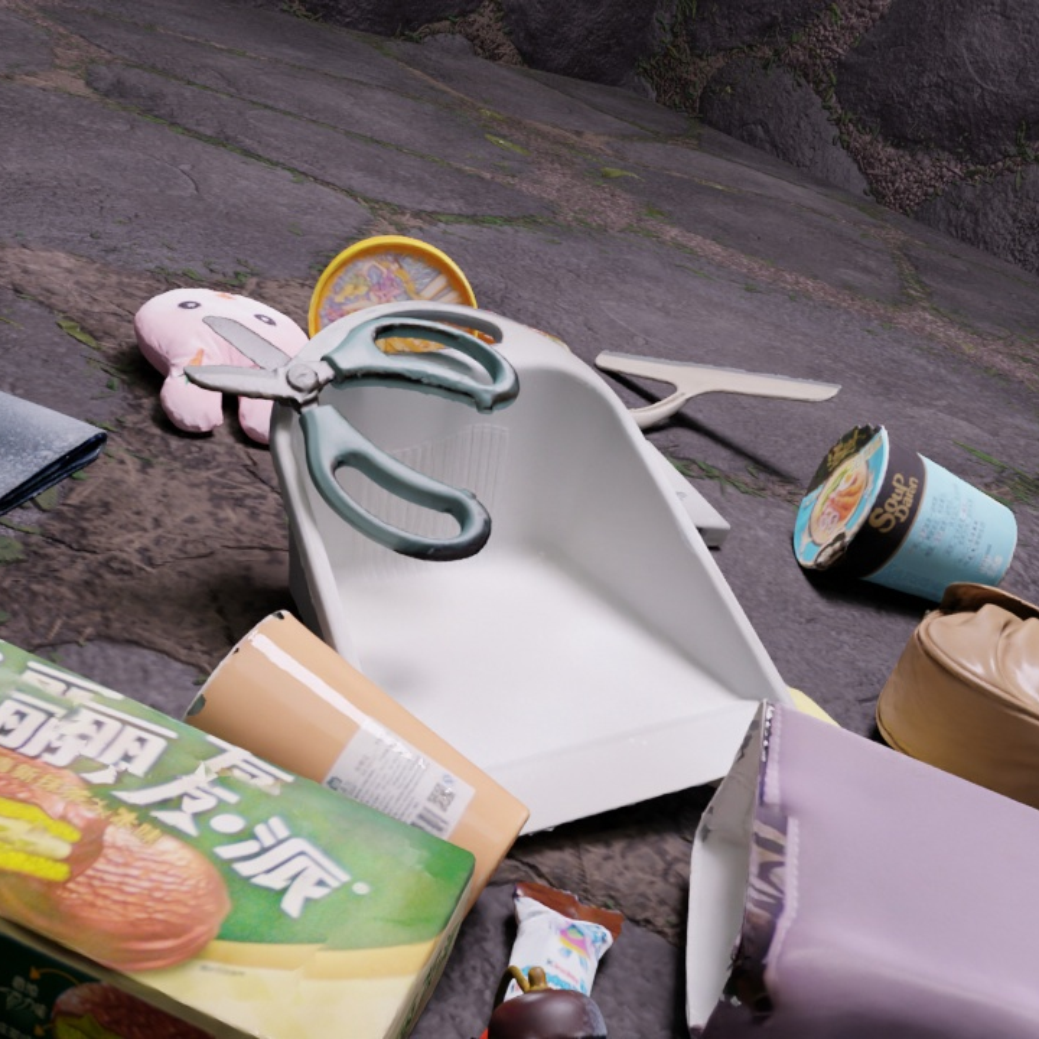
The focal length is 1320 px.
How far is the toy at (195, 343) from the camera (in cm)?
87.1
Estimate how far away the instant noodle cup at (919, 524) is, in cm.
91.5
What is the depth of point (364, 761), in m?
0.460
